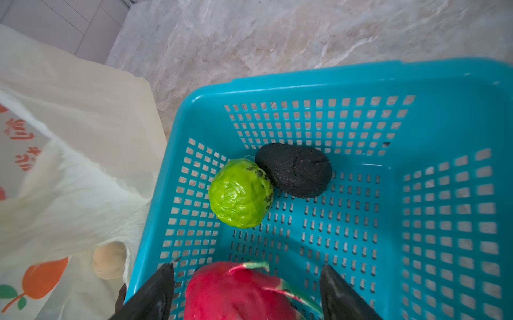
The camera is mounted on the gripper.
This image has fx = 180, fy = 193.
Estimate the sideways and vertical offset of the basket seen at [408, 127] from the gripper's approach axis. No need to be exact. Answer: It's 13 cm right and 5 cm up.
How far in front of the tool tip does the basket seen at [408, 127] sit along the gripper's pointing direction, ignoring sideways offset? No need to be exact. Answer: 9 cm or so.
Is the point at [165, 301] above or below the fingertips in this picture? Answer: The point at [165, 301] appears below the fingertips in the picture.
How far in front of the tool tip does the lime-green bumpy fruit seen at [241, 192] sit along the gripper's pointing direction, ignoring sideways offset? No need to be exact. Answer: 9 cm or so.
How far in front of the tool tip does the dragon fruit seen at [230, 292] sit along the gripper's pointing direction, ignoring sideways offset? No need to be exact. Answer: 3 cm or so.
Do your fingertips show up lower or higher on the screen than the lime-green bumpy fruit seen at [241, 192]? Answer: The fingertips are lower in the 2D image.
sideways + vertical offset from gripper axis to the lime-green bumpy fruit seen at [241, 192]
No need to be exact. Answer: It's 1 cm left and 2 cm down.
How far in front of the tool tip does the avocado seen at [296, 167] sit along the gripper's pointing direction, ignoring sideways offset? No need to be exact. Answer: 11 cm or so.
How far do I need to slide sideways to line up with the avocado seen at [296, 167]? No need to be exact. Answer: Just about 5 cm right.
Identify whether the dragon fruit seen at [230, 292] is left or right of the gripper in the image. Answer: left
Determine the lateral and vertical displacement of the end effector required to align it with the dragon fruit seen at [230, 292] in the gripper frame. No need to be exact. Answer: It's 2 cm left and 8 cm down.
